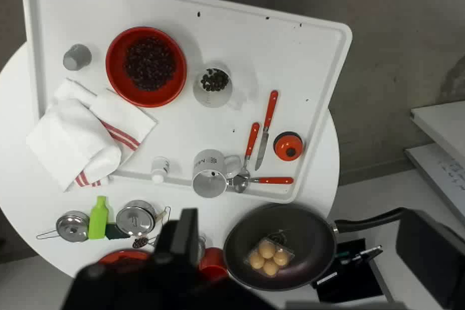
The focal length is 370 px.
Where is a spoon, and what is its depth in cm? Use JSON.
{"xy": [251, 139], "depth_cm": 87.9}
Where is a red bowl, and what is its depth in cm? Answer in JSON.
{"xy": [116, 70], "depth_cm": 76.2}
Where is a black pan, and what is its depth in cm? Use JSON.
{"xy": [314, 233], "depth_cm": 103.5}
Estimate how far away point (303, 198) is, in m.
1.00
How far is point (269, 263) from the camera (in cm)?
103.6
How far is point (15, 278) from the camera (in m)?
1.76
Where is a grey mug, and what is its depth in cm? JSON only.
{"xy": [207, 164], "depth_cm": 85.1}
